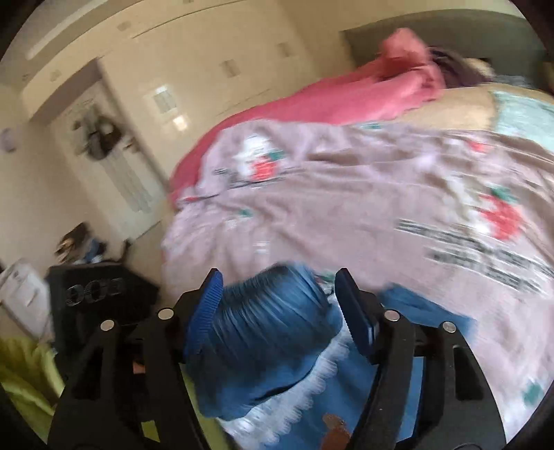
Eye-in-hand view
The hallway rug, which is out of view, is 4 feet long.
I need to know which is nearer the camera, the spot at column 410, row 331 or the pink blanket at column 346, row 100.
The spot at column 410, row 331.
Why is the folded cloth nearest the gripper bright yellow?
It isn't yellow; the folded cloth nearest the gripper is dark blue.
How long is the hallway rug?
The hallway rug is 4 feet long.
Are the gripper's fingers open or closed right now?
The gripper is open, with a wide gap between its two fingers.
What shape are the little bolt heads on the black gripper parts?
The little bolt heads are round.
